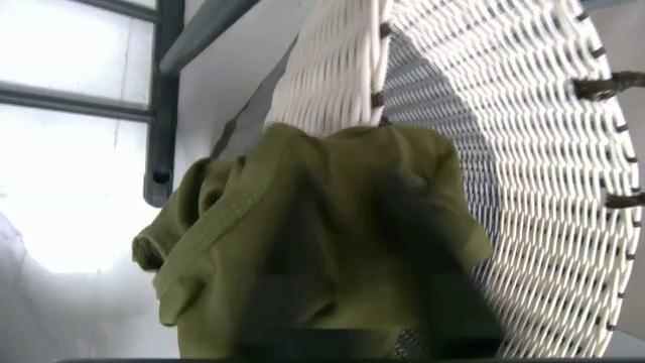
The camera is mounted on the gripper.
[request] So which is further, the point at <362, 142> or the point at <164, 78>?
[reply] point at <164, 78>
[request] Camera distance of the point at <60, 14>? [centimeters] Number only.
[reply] 41.9
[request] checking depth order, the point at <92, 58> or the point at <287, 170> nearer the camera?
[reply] point at <287, 170>
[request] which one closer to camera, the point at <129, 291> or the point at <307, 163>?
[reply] point at <307, 163>
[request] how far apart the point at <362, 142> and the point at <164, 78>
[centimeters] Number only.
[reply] 44.6
